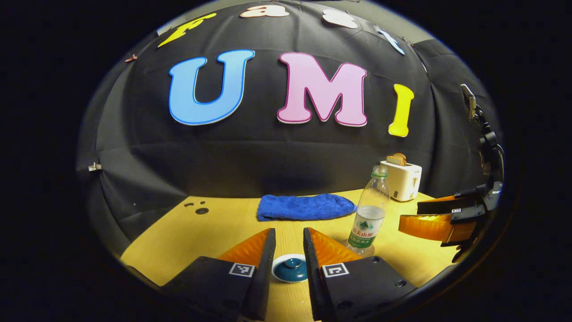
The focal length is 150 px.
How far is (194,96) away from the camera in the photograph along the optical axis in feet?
1.09

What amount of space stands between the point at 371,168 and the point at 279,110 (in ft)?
1.52

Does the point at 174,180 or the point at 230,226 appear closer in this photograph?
the point at 230,226

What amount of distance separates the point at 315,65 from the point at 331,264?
0.55 m

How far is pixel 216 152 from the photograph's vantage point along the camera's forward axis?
0.44m

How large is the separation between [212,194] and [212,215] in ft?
0.50

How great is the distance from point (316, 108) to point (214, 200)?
1.878 ft

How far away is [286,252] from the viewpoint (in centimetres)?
25.5

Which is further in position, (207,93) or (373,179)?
(207,93)

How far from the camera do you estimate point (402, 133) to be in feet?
1.55

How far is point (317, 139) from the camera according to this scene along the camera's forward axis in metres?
0.46

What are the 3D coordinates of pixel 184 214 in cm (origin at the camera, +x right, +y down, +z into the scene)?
(-36.9, 21.6, 38.6)

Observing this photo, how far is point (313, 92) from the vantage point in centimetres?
39.9

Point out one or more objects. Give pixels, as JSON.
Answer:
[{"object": "blue lidded teacup", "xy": [290, 267]}]

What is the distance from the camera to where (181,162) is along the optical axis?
437mm

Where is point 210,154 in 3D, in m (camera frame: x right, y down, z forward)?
(-0.263, -0.030, 0.442)

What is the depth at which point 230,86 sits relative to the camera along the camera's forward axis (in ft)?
1.16

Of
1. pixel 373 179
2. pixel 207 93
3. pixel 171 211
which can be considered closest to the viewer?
pixel 373 179
